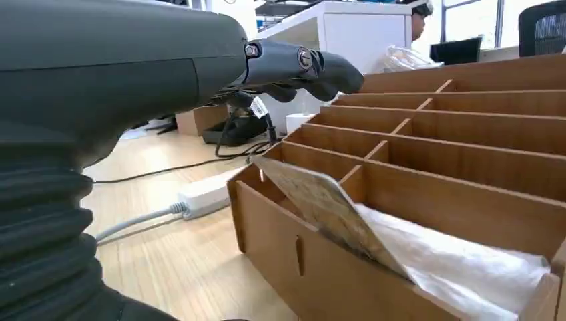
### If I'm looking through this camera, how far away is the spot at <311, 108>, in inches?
17.3 inches

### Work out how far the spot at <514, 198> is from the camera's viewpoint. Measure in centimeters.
10.9 centimeters

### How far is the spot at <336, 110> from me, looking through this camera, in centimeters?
25.0 centimeters

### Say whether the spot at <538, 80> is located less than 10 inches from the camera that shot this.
yes

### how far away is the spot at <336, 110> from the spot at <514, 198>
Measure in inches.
6.3 inches

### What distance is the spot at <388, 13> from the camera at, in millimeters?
466 millimeters

